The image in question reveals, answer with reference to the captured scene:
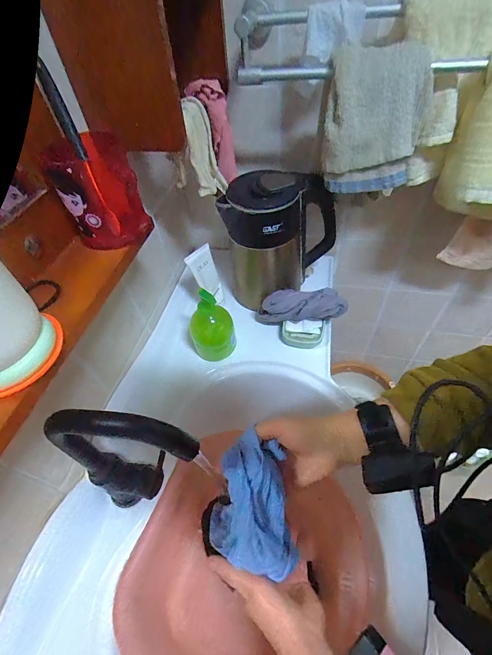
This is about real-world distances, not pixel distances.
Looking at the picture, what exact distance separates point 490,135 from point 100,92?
50.1 centimetres

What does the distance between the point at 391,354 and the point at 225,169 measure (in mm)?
787

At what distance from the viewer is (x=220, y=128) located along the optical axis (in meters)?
0.50

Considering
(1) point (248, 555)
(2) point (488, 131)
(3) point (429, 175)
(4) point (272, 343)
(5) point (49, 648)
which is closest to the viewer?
(1) point (248, 555)

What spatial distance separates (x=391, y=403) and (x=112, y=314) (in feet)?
1.42

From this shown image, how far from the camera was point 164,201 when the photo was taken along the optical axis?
598 mm

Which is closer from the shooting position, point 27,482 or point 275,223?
point 27,482

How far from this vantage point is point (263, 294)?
68.3cm

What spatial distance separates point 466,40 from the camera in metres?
0.38

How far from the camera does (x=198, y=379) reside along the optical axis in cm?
60.5

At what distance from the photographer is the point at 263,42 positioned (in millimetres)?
517

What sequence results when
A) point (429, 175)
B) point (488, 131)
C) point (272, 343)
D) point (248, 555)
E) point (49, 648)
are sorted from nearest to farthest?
point (248, 555) → point (49, 648) → point (488, 131) → point (429, 175) → point (272, 343)

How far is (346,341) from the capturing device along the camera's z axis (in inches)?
40.80

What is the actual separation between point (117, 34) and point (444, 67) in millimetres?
391

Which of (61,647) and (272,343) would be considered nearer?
(61,647)

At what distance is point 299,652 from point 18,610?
348 mm

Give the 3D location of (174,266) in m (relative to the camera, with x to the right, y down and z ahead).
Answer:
(-0.159, -0.134, 0.682)

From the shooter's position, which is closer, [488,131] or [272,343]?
[488,131]

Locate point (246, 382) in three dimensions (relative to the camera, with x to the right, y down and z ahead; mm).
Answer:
(1, 108, 607)

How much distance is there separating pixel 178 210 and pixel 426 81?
0.46 meters

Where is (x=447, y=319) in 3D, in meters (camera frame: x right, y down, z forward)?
(0.562, -0.022, 0.861)

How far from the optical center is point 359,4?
402mm

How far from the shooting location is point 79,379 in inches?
17.48
